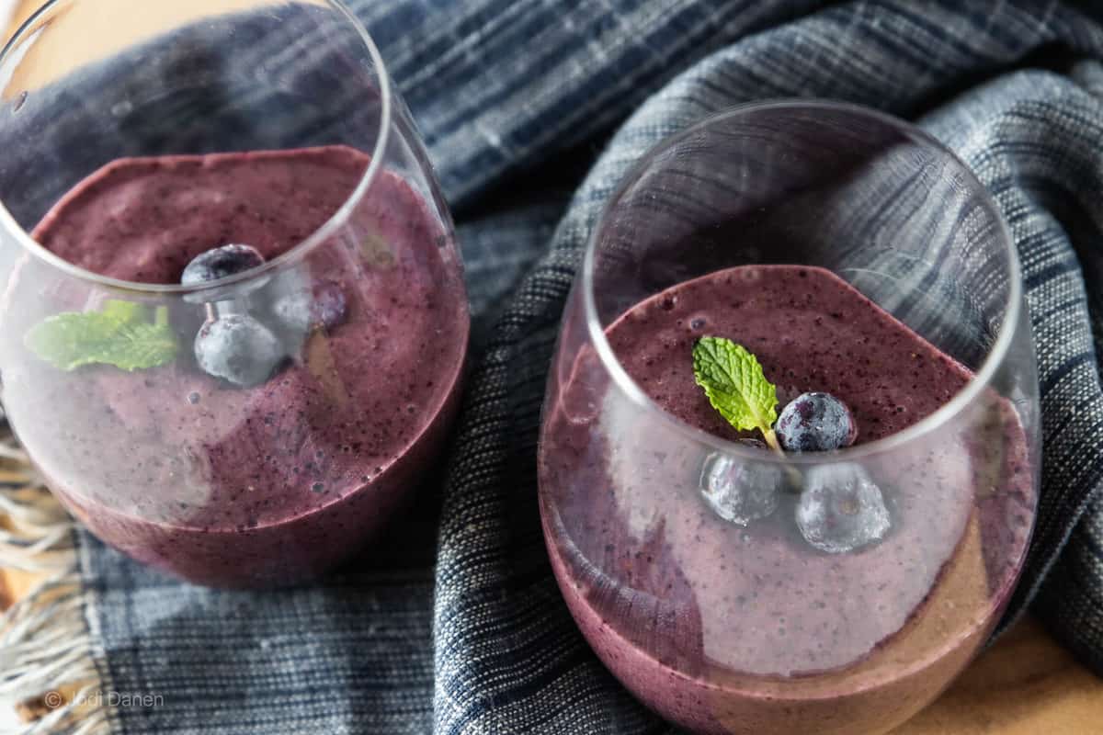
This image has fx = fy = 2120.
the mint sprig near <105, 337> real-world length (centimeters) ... 2.6
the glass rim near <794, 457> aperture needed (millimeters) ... 67
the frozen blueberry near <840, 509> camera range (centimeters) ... 32.2
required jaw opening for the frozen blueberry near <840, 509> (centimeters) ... 1.4
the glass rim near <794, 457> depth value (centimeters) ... 31.1
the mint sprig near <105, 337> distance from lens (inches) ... 14.1
